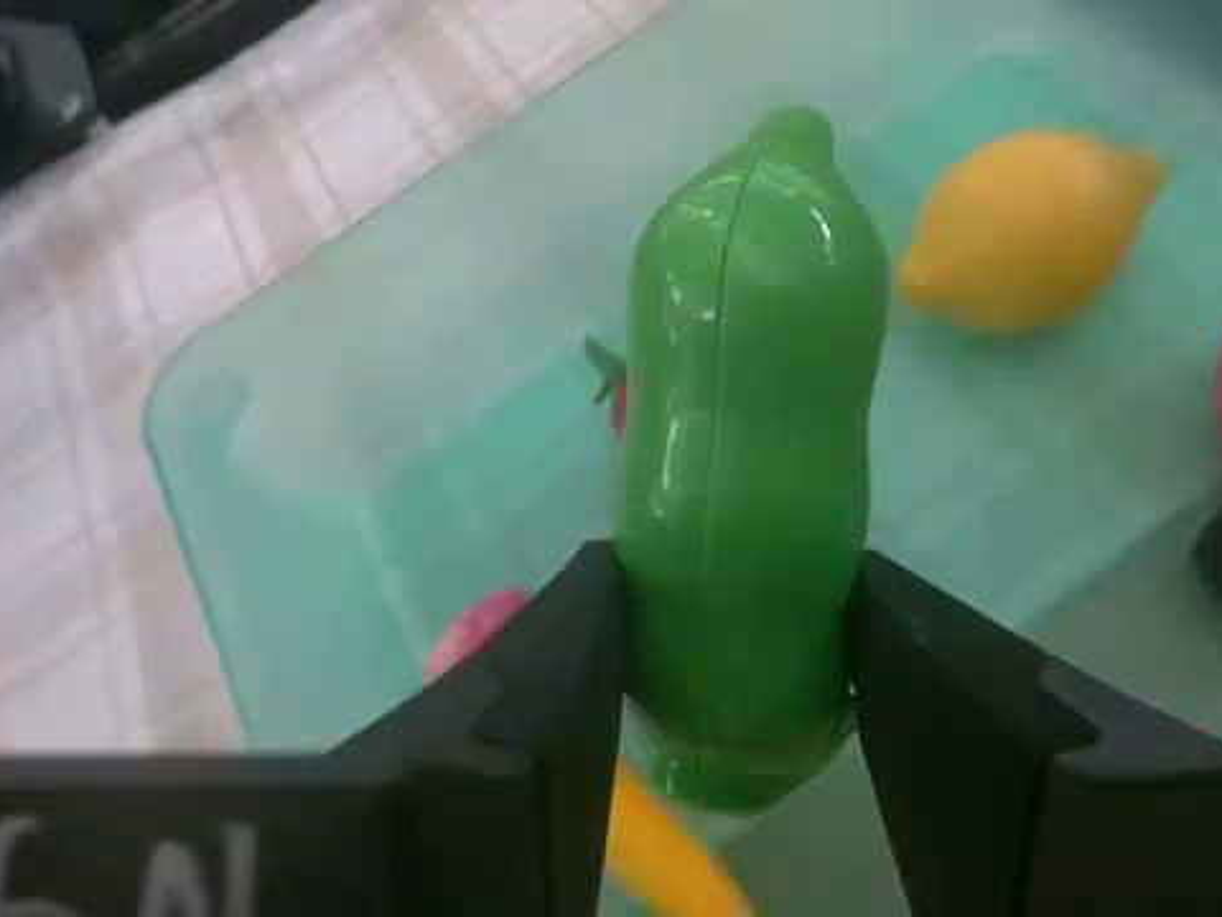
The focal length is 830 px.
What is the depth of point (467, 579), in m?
0.217
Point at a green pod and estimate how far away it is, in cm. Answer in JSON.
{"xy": [759, 263], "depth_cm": 9.0}
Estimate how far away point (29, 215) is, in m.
0.336
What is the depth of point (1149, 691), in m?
0.167
